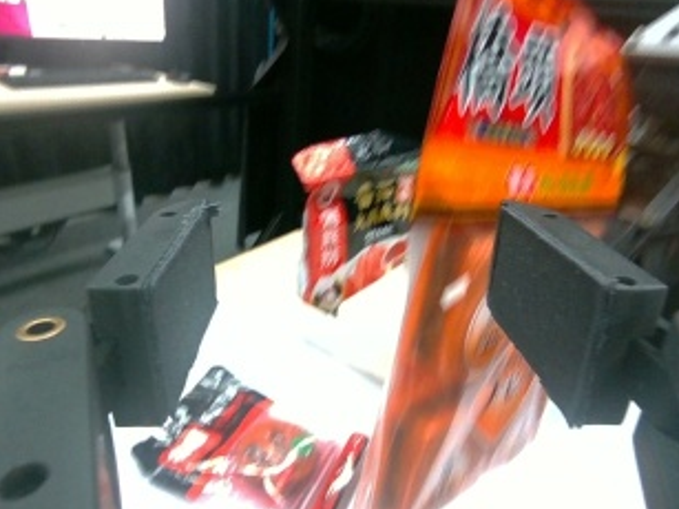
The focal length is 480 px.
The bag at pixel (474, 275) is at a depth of 7.1in.
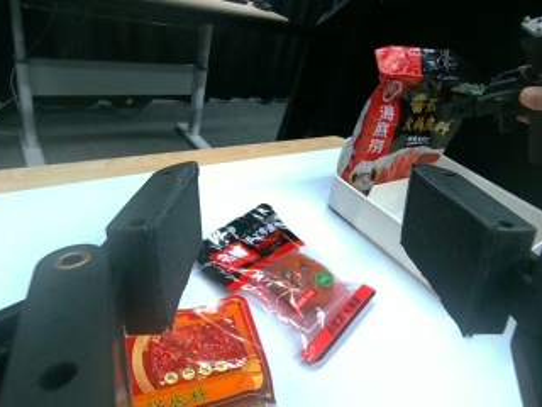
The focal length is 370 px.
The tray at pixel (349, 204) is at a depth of 17.6in.
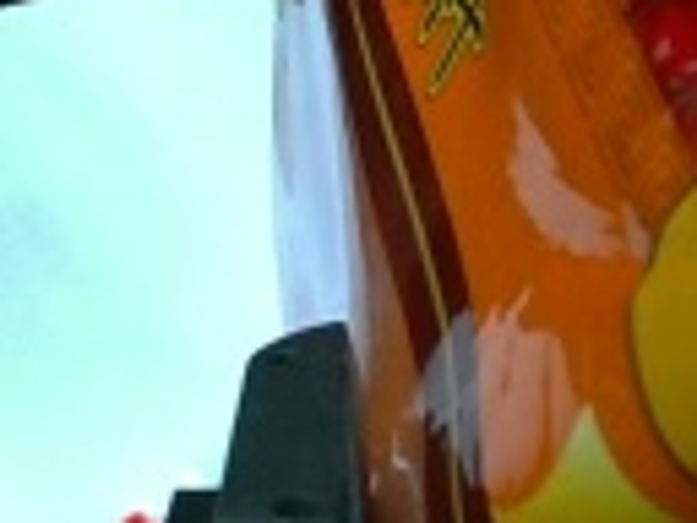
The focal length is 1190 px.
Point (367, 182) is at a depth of 3.1in.
